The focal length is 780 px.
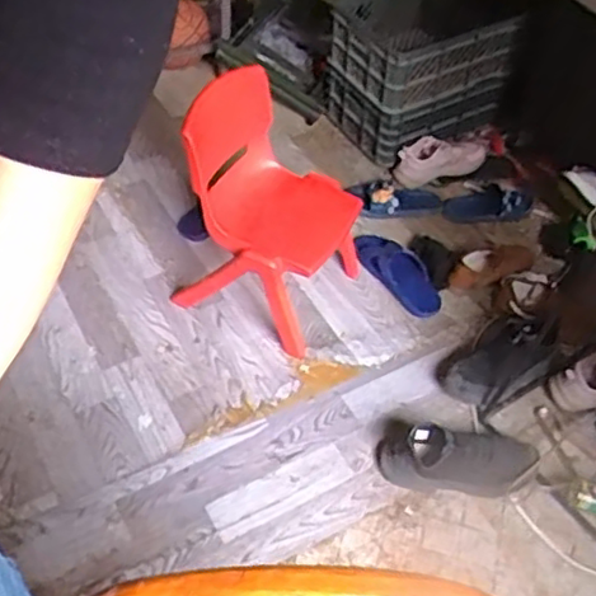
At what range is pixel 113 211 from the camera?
1932mm

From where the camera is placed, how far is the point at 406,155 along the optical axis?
2040 millimetres

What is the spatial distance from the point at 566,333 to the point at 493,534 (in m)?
0.472

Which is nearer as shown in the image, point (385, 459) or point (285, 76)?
point (385, 459)

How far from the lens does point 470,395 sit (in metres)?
1.629

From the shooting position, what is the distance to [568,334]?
165.2cm

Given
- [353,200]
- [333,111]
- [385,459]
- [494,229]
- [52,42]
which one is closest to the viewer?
[52,42]

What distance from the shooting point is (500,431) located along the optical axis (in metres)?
1.621

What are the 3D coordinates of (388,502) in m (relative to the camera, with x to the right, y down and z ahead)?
(0.172, 0.390, 1.496)

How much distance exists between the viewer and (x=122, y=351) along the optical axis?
1683 millimetres

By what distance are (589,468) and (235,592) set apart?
120.7 centimetres

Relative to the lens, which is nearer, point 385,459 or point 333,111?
point 385,459

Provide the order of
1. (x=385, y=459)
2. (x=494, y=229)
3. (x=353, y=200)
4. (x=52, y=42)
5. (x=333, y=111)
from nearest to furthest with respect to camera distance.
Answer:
(x=52, y=42) < (x=385, y=459) < (x=353, y=200) < (x=494, y=229) < (x=333, y=111)

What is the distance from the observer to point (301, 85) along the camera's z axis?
222.8 cm

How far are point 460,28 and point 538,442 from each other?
3.672 feet

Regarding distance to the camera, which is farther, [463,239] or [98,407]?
[463,239]

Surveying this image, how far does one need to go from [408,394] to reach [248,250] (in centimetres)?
45.3

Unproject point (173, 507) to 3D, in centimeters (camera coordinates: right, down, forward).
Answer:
(-23.2, 39.0, 145.3)

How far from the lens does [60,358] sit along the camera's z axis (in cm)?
166.9

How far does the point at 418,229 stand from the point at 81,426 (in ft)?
3.045

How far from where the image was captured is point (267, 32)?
2.334 meters

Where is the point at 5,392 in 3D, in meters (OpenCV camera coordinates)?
(-0.600, 0.193, 1.597)

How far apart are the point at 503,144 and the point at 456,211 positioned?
34.0 centimetres
